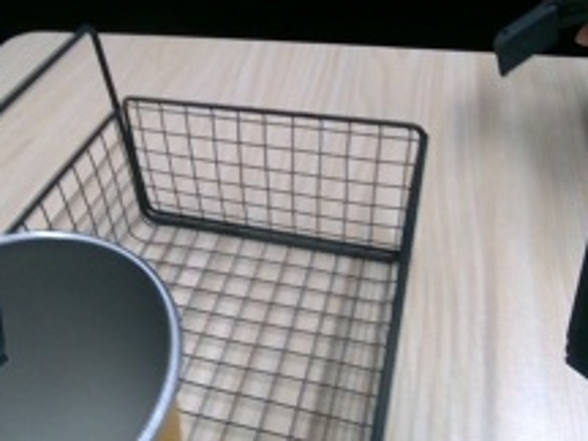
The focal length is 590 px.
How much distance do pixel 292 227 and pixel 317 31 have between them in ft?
2.26

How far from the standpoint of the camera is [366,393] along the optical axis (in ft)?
0.82

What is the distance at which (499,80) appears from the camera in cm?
43.7

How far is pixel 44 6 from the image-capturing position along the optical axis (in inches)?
47.51

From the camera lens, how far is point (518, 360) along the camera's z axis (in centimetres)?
26.4

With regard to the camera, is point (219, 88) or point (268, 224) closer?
point (268, 224)

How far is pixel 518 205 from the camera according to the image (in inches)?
13.32

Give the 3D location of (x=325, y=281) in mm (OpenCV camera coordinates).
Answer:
(15, 30, 297)

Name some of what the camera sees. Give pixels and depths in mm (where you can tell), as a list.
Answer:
- basket [265,121]
- cup [77,352]: 178 mm

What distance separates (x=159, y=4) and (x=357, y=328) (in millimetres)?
986

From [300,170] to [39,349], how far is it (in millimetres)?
219

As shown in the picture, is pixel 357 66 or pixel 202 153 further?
pixel 357 66

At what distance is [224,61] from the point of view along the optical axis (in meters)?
0.47

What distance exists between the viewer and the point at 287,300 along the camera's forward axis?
0.29 metres

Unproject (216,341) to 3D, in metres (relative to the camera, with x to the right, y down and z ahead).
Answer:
(-0.036, 0.055, 0.271)

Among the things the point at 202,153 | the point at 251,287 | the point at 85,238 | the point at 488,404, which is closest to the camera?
the point at 85,238

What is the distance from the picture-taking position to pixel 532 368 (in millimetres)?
261

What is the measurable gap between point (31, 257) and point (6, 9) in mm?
1362
